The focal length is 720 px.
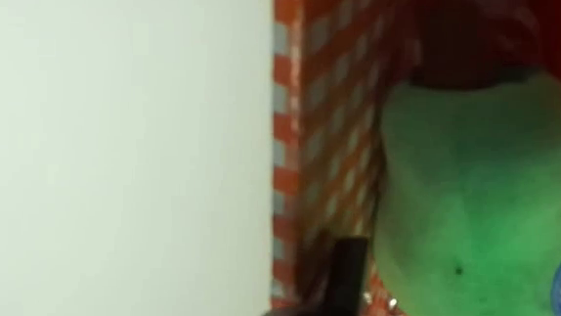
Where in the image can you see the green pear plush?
(502,230)

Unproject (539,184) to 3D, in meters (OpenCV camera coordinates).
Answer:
(0.053, 0.005, 0.140)

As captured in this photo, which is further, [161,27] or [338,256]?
[161,27]

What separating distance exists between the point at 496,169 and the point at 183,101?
0.130m

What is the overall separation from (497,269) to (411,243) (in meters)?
0.020

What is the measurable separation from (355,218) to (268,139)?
81 mm

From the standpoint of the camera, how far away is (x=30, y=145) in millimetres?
269

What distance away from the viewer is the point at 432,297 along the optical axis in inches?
6.25

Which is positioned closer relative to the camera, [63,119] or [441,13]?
[441,13]

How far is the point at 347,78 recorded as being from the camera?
138 mm

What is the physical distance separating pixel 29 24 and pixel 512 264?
0.171 meters

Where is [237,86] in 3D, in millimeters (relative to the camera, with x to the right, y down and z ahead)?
(-13, -23, 236)

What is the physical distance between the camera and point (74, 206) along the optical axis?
280 mm

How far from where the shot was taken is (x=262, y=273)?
278 millimetres

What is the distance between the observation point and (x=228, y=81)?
0.236 meters

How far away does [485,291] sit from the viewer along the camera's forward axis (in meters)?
0.149

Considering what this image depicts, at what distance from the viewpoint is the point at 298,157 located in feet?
0.407

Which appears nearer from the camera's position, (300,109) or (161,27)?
(300,109)
